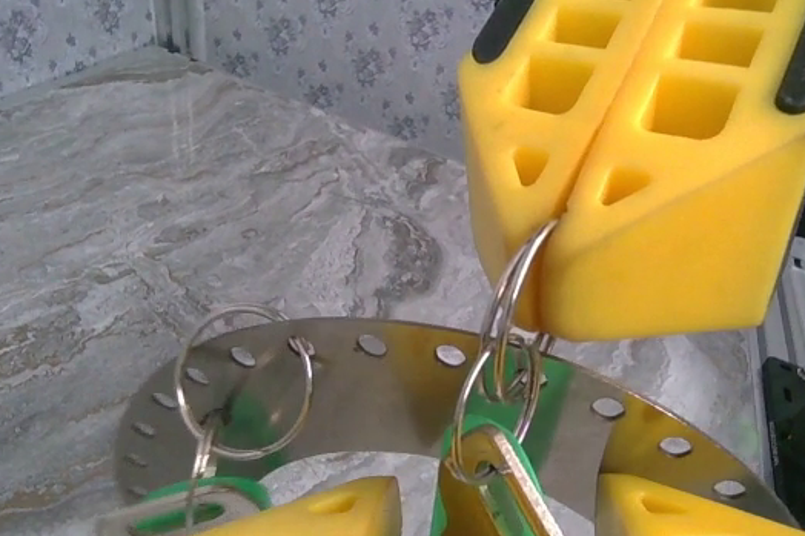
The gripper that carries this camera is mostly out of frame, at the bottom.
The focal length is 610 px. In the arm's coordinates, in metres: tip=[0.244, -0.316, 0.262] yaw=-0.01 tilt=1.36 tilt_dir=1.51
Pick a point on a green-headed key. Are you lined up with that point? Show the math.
Green-headed key: at (504, 530)
Going straight down, the gripper lands at: (496, 510)
Offset right in the image ≈ -0.001 m
Offset up in the image ≈ -0.007 m
Image right, in the arm's axes = (cos(yaw), sin(yaw)) = (cos(-0.01), sin(-0.01)) = (1.000, -0.010)
Image up, in the arm's axes = (-sin(yaw), cos(yaw)) = (0.010, 1.000)
Move = offset right × image right + offset up × image up = -0.001 × (1.000, -0.010) + (-0.007) × (0.010, 1.000) = (-0.001, -0.007) m
Goal = tip + move = (0.244, -0.316) + (-0.001, -0.007) = (0.243, -0.323) m
Distance to move = √((-0.001)² + (-0.007)²) = 0.007 m
Lined up (within 0.02 m)? 0.007 < 0.02, so yes
